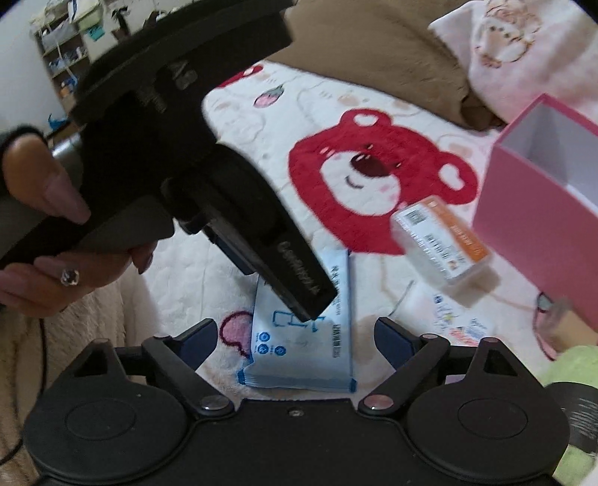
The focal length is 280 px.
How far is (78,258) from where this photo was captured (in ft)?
0.301

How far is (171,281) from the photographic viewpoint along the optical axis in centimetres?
24.9

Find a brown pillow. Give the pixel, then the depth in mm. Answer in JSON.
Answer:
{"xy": [374, 56], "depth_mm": 392}

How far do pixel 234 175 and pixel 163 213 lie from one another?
4.6 cm

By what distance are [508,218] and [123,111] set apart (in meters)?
0.269

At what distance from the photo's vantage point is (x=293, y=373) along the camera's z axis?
18.0cm

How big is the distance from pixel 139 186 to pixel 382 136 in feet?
1.129

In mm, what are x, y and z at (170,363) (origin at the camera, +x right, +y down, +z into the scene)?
(-37, 31, 73)

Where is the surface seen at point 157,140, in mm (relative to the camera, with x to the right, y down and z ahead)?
(-45, -39, 77)

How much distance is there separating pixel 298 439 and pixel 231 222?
0.065m

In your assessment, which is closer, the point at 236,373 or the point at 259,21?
the point at 259,21

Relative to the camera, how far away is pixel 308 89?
472 mm

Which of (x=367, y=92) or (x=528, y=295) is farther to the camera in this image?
(x=367, y=92)

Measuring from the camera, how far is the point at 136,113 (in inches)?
2.76

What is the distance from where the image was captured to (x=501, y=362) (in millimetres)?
69

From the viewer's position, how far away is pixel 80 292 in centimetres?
9.8

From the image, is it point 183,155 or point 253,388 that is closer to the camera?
point 183,155

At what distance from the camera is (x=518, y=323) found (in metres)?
0.181
